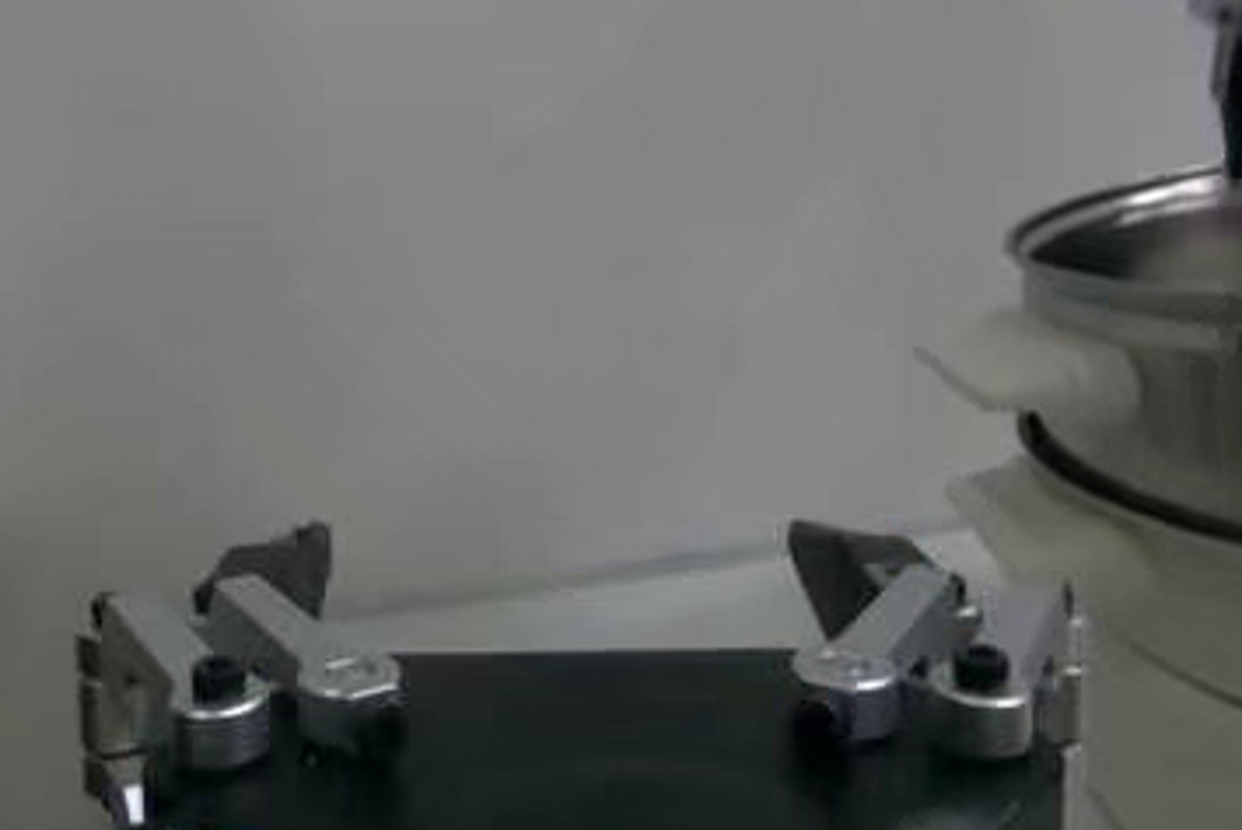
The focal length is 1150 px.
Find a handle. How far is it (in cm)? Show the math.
Location: (1026, 369)
Edges: (918, 351), (1134, 374)
Apparent size = sqrt((1134 - 918)^2 + (374 - 351)^2) = 217 px
True size: about 7.0 cm
Depth = focal length * true size / apparent size = 1150 * 7.0 / 217 = 37.1 cm
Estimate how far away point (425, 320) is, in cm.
68.7
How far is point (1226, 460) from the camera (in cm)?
32.1
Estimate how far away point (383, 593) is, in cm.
72.3
